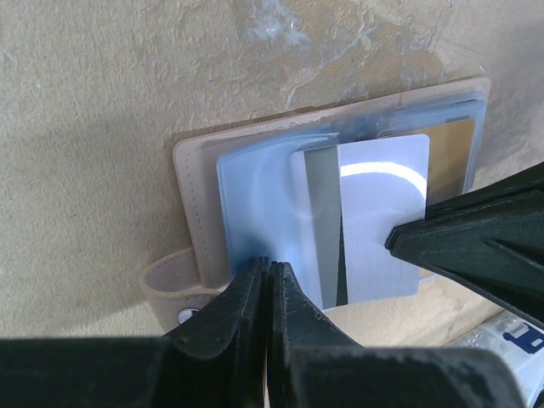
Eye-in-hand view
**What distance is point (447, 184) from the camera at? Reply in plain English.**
The range from the camera to point (447, 184) is 17.2 centimetres.

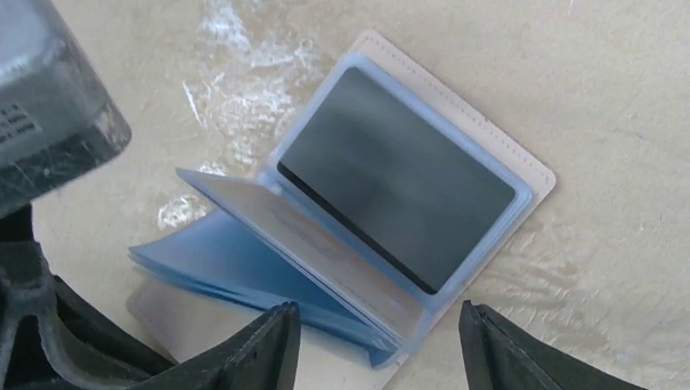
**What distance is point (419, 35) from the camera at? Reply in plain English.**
The range from the camera to point (419, 35) is 21.8 centimetres.

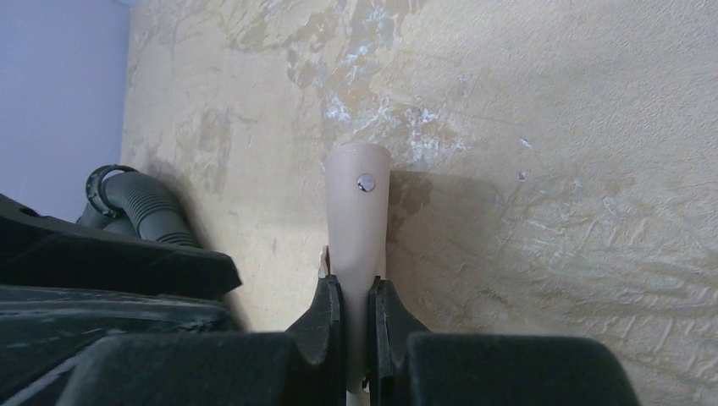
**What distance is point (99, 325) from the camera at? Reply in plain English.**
The range from the camera to point (99, 325) is 10.2 centimetres.

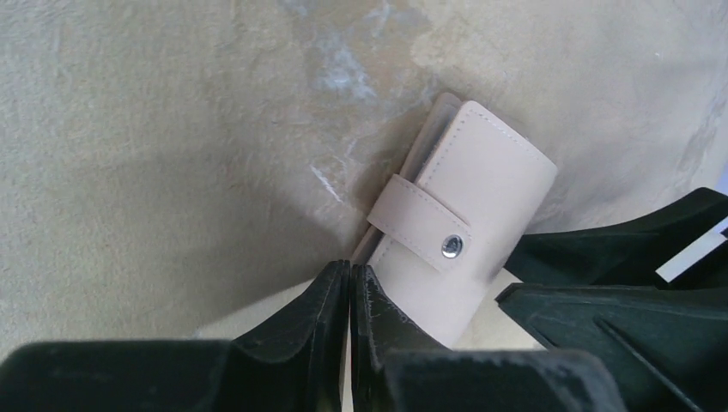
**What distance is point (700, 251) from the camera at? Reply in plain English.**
The range from the camera to point (700, 251) is 17.8 centimetres.

